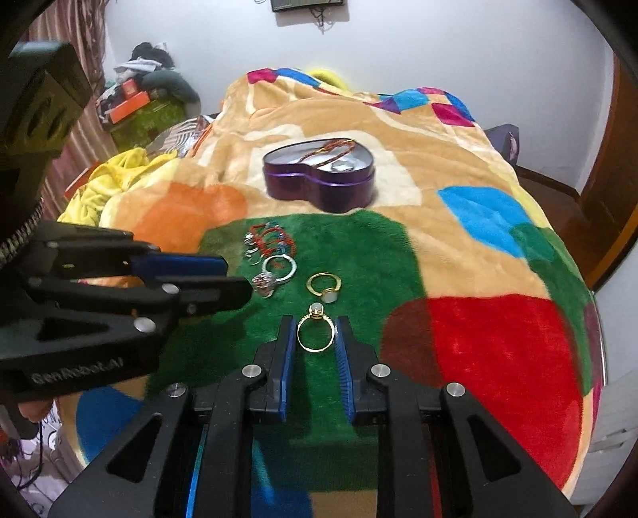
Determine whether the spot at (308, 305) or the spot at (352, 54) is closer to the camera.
the spot at (308, 305)
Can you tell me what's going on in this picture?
A black gripper holds a ring between its jaws above a colorful blanket, where more jewelry and a purple heart-shaped box are laid out.
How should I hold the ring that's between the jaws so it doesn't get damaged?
Gently by the band, without squeezing hard.
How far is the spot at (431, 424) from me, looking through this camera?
2.4 inches
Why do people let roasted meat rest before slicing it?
Resting helps the meat keep its juices when it's cut.
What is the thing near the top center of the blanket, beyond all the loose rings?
It's a purple heart-shaped box with jewelry on top.
